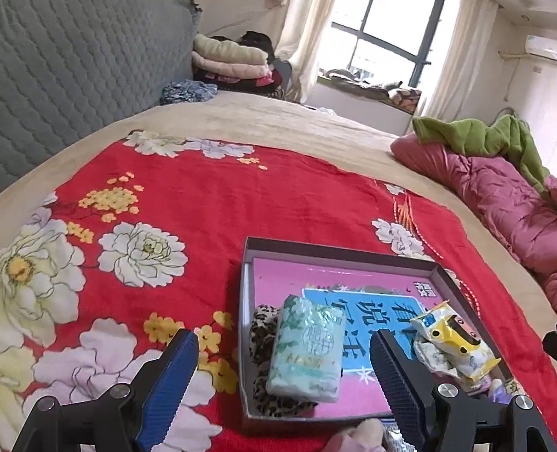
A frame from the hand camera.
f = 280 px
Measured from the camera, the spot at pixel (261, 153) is 0.629 metres away.
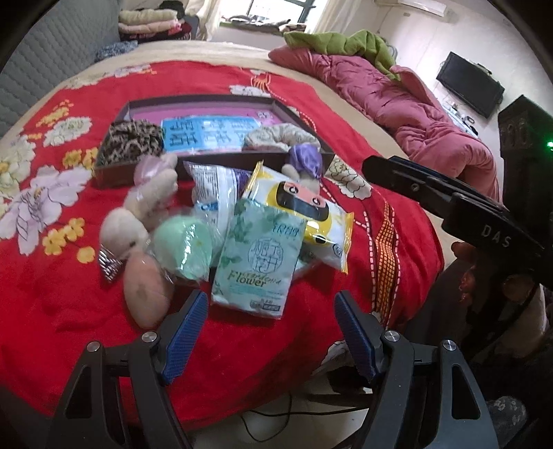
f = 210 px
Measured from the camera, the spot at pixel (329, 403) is 0.422 metres away.
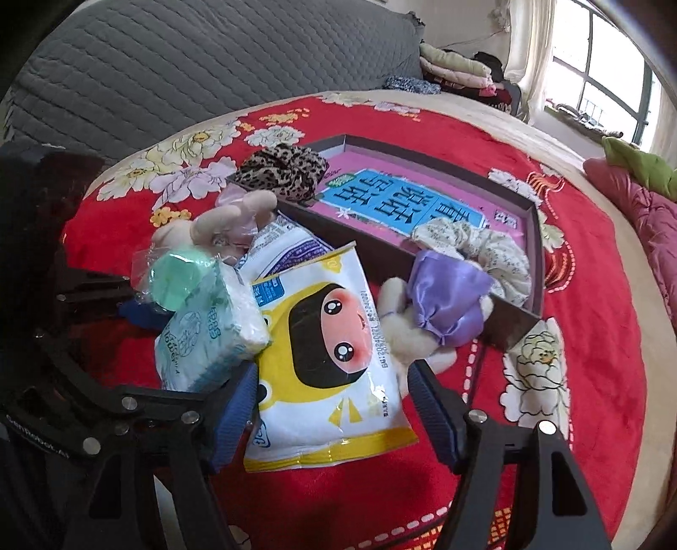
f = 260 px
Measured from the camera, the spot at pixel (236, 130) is 0.396 metres away.
